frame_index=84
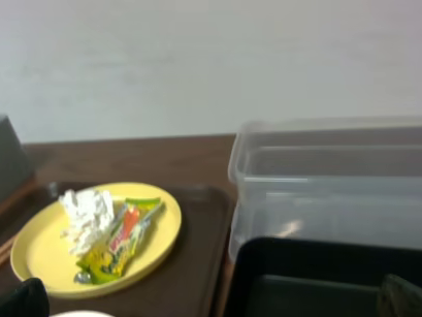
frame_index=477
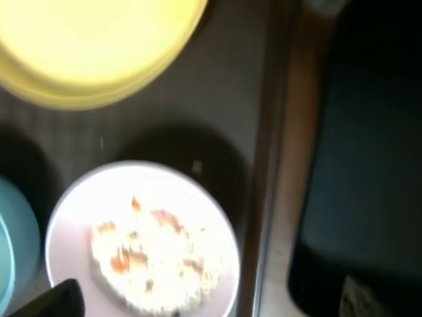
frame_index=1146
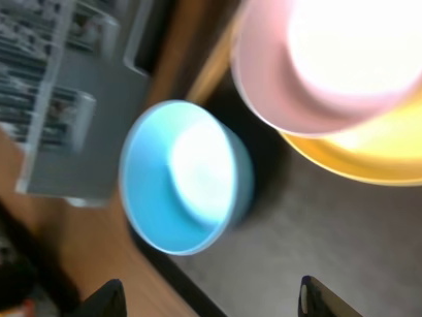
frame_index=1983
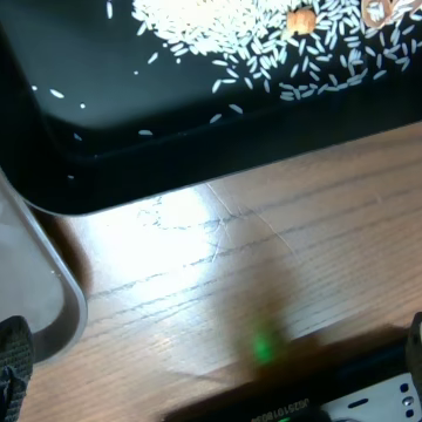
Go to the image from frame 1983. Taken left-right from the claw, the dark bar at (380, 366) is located 12.5 cm right.
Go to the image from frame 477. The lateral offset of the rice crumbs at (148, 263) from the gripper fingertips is 4.0 cm left.
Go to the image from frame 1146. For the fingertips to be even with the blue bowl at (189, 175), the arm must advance 21.4 cm.
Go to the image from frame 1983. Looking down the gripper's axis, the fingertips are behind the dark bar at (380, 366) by 13.9 cm.
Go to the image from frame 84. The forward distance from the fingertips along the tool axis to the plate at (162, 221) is 26.7 cm.
